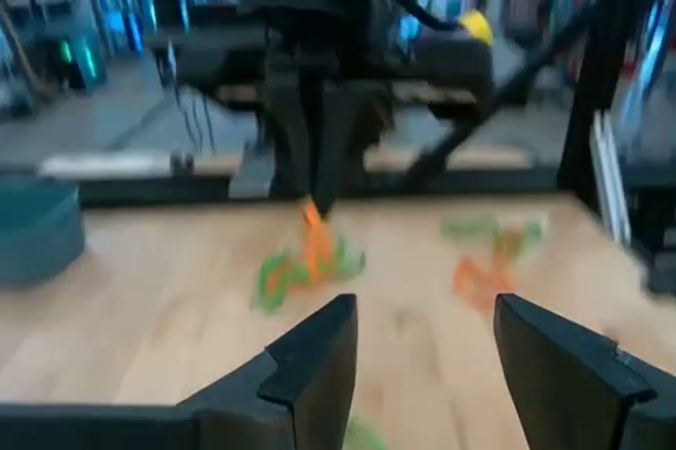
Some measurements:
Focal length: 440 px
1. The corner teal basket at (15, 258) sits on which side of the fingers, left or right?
Confirmed: left.
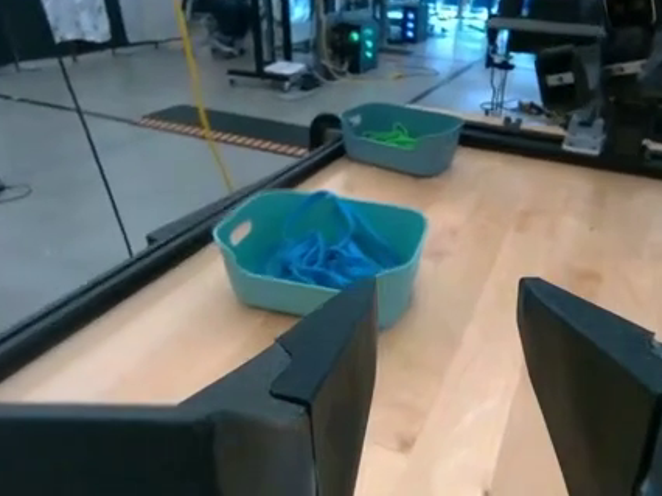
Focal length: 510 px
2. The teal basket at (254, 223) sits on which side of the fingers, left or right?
Confirmed: left.
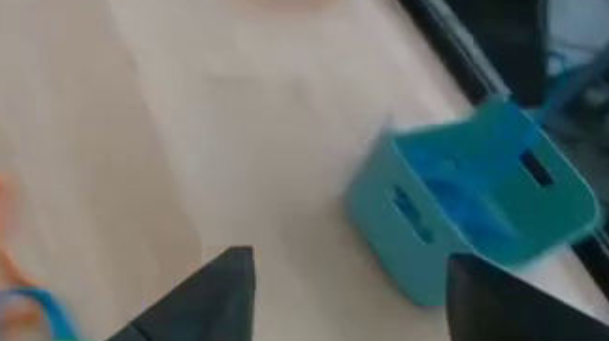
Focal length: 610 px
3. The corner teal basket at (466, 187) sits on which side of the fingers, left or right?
Confirmed: right.
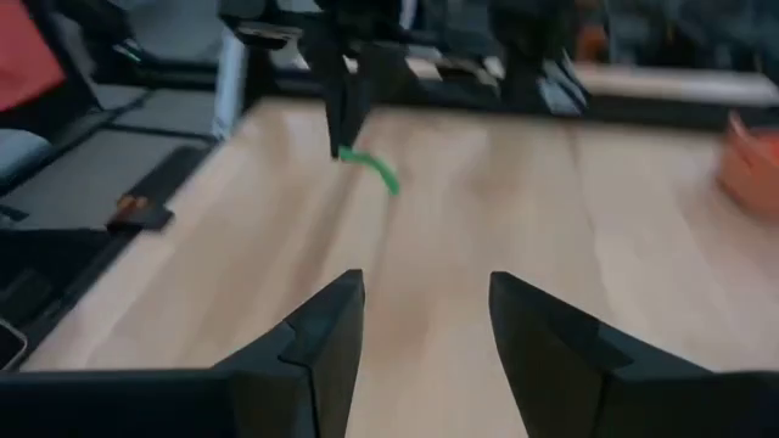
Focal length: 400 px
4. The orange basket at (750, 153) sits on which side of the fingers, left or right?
Confirmed: right.
